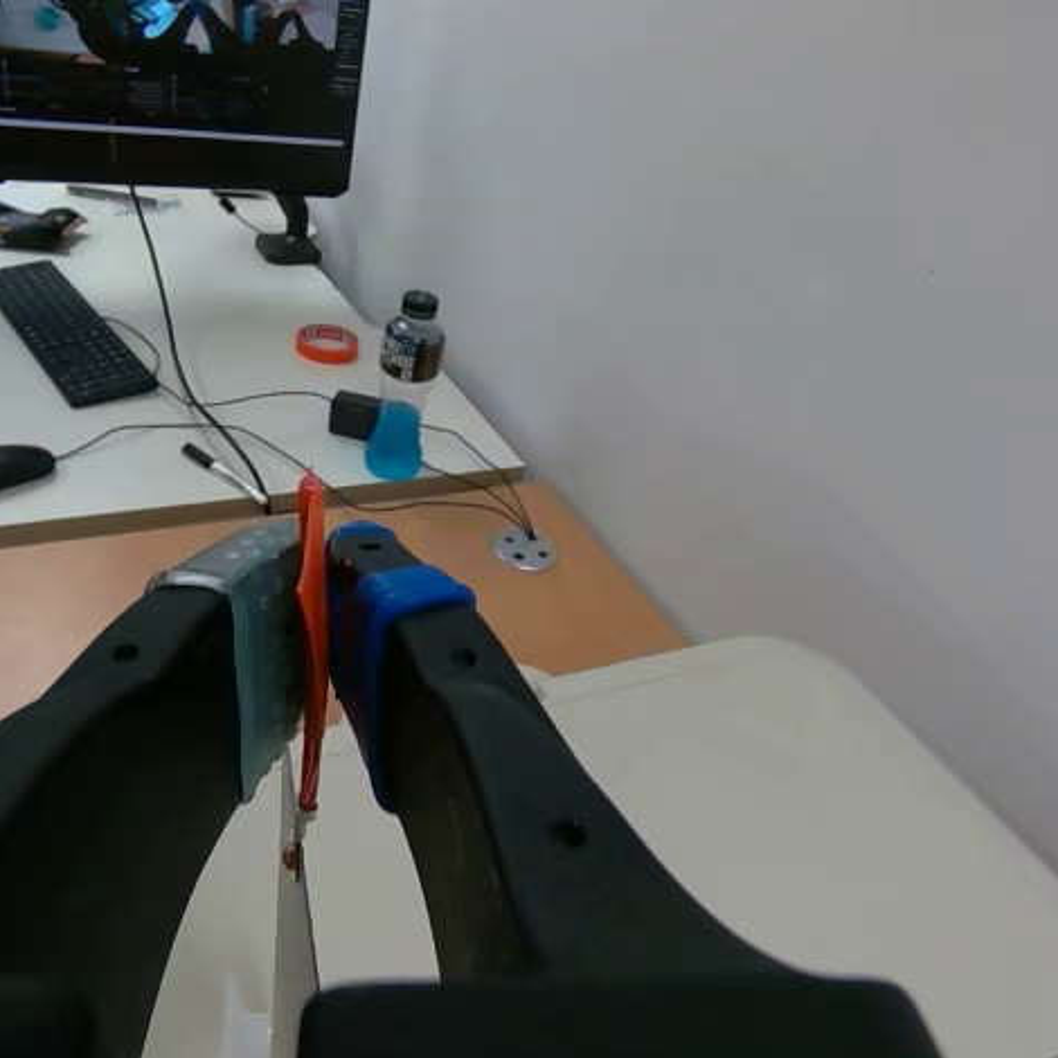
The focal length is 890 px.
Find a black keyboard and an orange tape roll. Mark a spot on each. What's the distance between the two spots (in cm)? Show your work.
Black keyboard: pixel (64, 327), depth: about 118.8 cm
Orange tape roll: pixel (325, 341), depth: about 128.5 cm
Gap in the image plane: about 34.5 cm
Depth gap = 128.5 - 118.8 = 9.7 cm
Distance = sqrt(gap in the image plane^2 + depth gap^2) = sqrt(34.5^2 + 9.7^2) = 35.8 cm
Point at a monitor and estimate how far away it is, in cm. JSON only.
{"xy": [122, 93], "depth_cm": 115.0}
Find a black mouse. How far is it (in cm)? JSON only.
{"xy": [5, 467], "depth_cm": 92.2}
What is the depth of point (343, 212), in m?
1.567
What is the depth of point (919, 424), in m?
0.658
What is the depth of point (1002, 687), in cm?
62.8
